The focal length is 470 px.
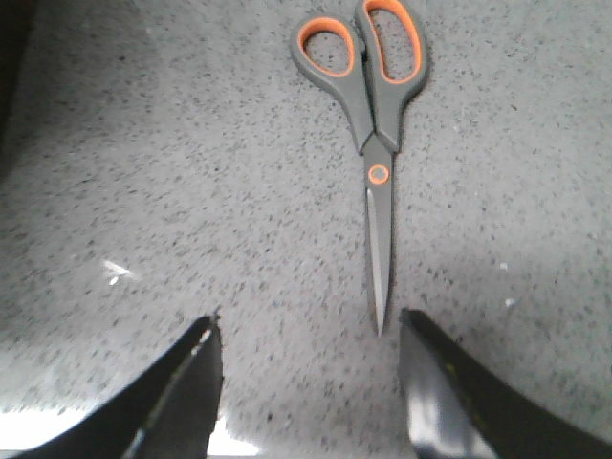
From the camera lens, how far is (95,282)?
24.4cm

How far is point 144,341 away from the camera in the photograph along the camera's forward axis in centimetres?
23.4

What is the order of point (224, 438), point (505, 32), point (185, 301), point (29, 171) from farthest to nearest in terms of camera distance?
1. point (505, 32)
2. point (29, 171)
3. point (185, 301)
4. point (224, 438)

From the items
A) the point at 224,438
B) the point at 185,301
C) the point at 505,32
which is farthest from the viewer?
the point at 505,32

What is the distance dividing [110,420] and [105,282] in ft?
0.62

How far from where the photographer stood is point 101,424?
71mm

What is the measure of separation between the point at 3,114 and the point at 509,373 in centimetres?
30.6

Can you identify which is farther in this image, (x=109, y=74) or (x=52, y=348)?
(x=109, y=74)

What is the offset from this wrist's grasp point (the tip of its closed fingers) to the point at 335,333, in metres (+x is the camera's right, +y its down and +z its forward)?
(0.012, 0.024, 0.115)

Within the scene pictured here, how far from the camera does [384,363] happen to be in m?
0.23

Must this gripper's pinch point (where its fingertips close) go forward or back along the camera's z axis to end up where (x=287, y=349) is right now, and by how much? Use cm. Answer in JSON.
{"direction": "forward", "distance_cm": 11.3}

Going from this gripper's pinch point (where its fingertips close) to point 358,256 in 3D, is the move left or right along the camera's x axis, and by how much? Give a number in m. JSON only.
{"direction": "right", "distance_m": 0.025}

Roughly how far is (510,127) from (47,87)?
272 mm

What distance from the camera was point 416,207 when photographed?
25.2 centimetres

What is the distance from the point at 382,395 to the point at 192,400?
15.1 cm

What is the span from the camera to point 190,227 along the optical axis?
0.827 feet

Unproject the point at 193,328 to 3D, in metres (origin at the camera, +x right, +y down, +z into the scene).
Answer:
(-0.026, 0.024, 0.106)

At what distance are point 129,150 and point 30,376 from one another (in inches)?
4.97

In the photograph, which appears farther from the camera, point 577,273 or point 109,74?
point 109,74

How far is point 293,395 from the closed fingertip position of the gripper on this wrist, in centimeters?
11.9

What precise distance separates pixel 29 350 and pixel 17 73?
0.17m

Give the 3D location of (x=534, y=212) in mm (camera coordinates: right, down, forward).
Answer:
(118, -4, 248)

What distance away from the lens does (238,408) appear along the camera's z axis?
223 millimetres

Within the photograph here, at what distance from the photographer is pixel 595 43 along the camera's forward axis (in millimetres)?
282

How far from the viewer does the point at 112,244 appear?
0.821 ft

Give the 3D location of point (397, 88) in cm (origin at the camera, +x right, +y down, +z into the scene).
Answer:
(4.9, -7.4, 26.4)

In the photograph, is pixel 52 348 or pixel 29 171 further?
pixel 29 171
